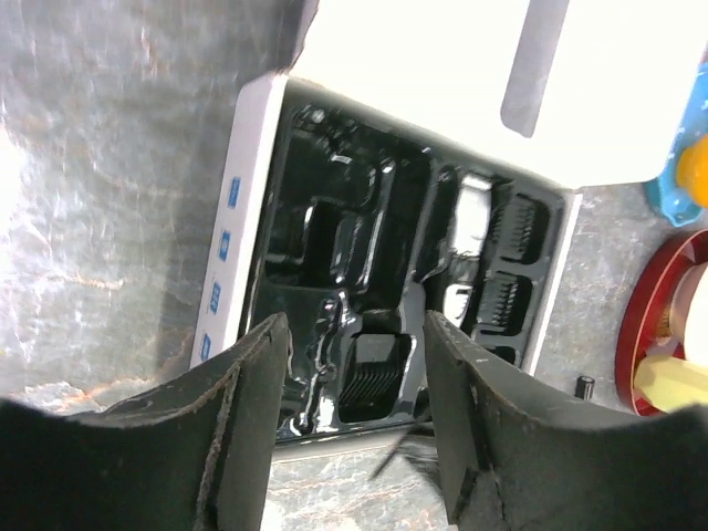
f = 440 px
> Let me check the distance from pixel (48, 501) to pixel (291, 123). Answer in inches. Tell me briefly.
The Euclidean distance from pixel (48, 501) to pixel (291, 123) measures 7.8 in.
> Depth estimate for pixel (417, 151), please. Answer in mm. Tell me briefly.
Seen from the camera, pixel (417, 151) lies at a depth of 262 mm.
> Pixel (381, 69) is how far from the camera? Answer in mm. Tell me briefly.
The camera sees pixel (381, 69) at a depth of 225 mm.
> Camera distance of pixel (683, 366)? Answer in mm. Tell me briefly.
The distance between the lens and pixel (683, 366) is 585 mm.
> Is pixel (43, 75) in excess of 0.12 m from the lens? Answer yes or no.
Yes.
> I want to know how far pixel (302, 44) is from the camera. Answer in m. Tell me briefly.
The estimated depth of pixel (302, 44) from the camera is 0.200 m.
